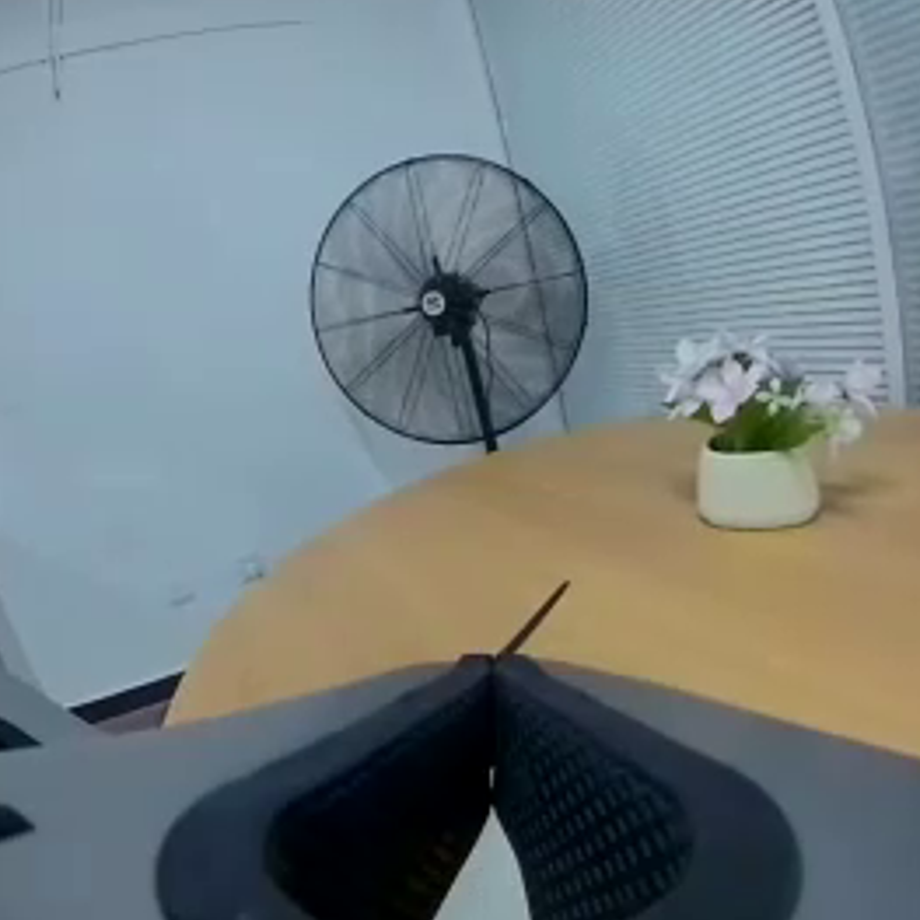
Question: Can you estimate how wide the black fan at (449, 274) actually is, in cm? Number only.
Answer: 75.4

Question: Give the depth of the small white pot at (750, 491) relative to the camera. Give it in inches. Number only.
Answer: 19.0

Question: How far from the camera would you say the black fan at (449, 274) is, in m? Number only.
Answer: 1.418

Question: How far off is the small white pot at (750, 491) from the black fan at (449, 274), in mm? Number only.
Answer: 1094

